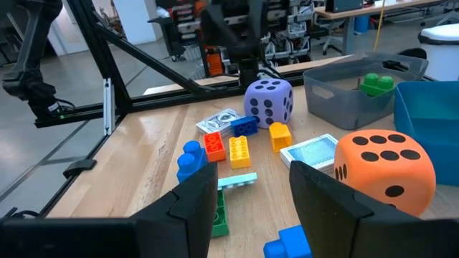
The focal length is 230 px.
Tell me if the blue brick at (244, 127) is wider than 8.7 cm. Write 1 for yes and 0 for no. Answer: 0
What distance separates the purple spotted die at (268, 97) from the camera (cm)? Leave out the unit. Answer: 42.9
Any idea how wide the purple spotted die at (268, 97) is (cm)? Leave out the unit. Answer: 9.8
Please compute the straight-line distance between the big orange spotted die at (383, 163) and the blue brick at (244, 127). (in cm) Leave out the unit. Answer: 25.9
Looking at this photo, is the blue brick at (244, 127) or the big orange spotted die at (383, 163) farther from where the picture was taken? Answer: blue brick
